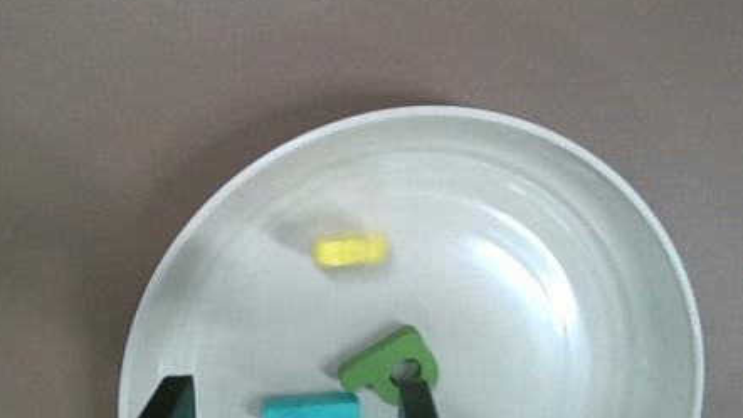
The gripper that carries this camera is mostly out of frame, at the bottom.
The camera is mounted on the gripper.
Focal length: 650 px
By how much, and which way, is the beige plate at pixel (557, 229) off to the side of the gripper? right: 8.7 cm
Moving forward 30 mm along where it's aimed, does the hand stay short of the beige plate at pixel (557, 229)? yes
